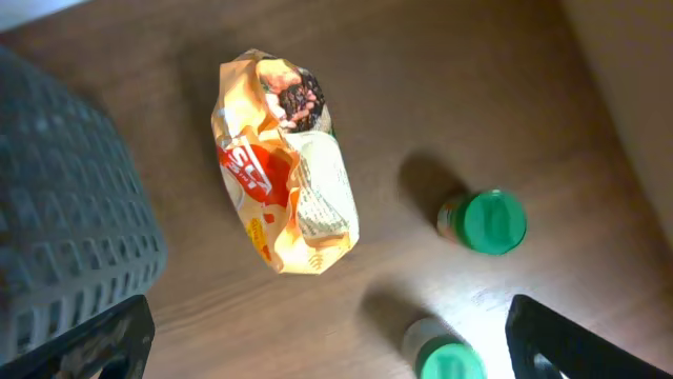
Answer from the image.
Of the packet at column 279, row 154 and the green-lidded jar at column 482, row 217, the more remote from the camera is the green-lidded jar.
